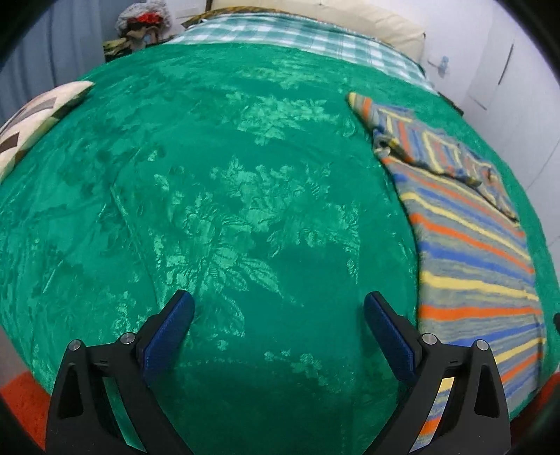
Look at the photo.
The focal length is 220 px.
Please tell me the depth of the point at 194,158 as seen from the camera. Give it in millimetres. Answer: 179 millimetres.
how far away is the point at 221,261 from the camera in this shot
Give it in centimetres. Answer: 13 centimetres.
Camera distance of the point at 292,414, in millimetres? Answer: 84 millimetres.
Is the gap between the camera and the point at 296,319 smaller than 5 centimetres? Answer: No.
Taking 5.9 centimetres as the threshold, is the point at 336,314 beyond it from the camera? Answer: Yes.
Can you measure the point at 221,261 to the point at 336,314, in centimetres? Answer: 8 centimetres.
